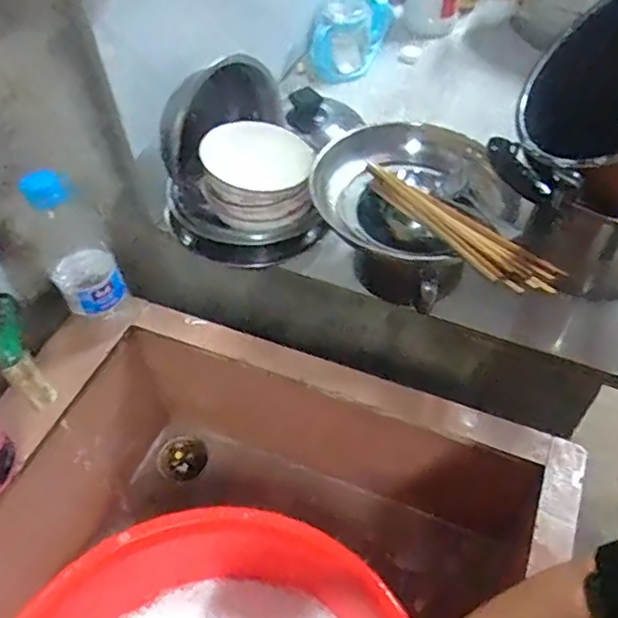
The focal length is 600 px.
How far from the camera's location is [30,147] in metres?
0.580

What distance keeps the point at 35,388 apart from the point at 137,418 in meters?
0.307

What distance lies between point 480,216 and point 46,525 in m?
0.585

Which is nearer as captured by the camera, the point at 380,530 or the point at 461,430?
the point at 461,430

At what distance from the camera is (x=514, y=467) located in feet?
1.902

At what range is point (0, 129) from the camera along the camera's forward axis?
21.38 inches

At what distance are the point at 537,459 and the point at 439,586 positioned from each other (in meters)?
0.215

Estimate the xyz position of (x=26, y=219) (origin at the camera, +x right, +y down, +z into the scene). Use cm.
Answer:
(-27.1, -8.5, 59.2)

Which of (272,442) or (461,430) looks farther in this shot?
(272,442)

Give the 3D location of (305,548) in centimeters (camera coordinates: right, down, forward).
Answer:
(-0.3, 23.9, 58.9)

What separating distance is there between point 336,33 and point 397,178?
40.5 centimetres

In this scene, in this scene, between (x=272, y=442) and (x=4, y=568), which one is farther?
(x=272, y=442)

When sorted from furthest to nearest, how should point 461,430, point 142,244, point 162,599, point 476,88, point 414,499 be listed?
point 476,88 → point 142,244 → point 414,499 → point 162,599 → point 461,430

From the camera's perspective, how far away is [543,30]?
102.2cm

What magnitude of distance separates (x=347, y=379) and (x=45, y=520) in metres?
0.381

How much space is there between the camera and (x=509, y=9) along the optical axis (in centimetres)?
109.9

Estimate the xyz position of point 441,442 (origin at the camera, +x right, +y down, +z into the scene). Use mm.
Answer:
(134, 135, 593)

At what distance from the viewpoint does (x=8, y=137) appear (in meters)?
0.554

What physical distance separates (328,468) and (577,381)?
1.045 ft

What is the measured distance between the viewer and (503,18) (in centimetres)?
109.9

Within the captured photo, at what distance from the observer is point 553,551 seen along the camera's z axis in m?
0.499

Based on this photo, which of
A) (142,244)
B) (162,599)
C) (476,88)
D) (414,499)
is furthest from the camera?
(476,88)

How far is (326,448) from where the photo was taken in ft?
2.372
